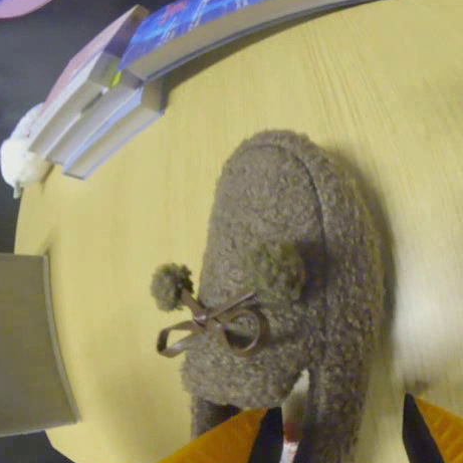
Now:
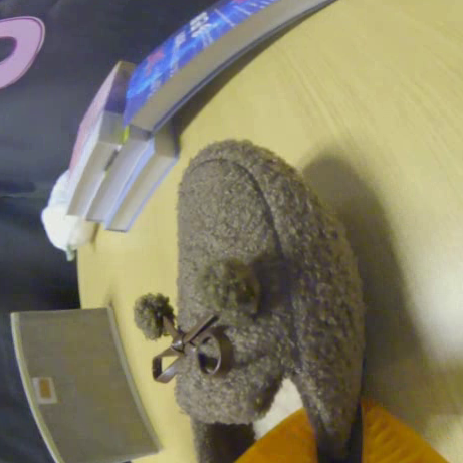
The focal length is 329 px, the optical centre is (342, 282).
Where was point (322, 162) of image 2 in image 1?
[327, 155]
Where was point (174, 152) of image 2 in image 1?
[159, 107]
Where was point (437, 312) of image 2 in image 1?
[417, 328]
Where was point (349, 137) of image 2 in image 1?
[362, 135]
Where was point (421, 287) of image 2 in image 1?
[401, 304]
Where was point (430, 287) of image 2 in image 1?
[410, 305]
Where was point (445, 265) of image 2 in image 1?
[430, 287]
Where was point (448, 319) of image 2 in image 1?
[420, 339]
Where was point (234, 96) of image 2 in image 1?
[245, 63]
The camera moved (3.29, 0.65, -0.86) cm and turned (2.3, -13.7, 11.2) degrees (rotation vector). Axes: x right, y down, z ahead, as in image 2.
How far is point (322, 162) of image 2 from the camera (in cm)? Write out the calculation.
In image 1: (327, 155)
Lens distortion: too large to triangulate
Depth by eye ≈ 20.7 cm
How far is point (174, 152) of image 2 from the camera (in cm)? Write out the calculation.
In image 1: (159, 107)
Lens distortion: too large to triangulate
Depth by eye ≈ 30.5 cm
